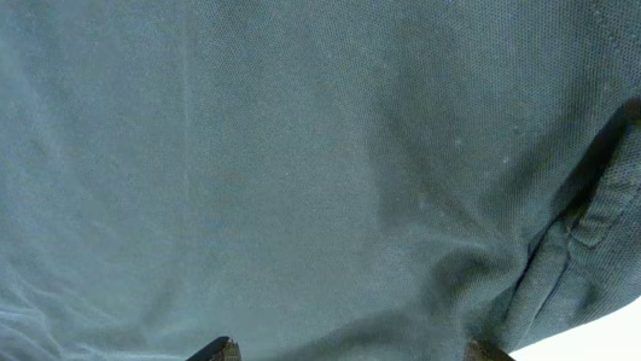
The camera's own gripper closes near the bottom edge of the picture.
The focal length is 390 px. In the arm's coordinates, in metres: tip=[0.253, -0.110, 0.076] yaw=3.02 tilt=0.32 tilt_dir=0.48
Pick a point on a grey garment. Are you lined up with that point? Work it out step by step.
Grey garment: pixel (351, 182)
Where the gripper would land: (405, 184)
Error right in the image ≈ -0.025 m
Error up in the image ≈ -0.004 m
Image right, in the arm's axes = (cos(yaw), sin(yaw)) = (cos(3.02), sin(3.02)) = (-0.993, 0.121)
Image up, in the arm's axes = (-sin(yaw), cos(yaw)) = (-0.121, -0.993)
Move = error right × image right + error up × image up = -0.025 × (-0.993, 0.121) + (-0.004) × (-0.121, -0.993) = (0.025, 0.001) m
New position = tip + move = (0.253, -0.110) + (0.025, 0.001) = (0.278, -0.109) m
Length of the move = √(0.025² + 0.001²) = 0.025 m
Lined up (within 0.02 m)? 0.025 ≥ 0.02, so no
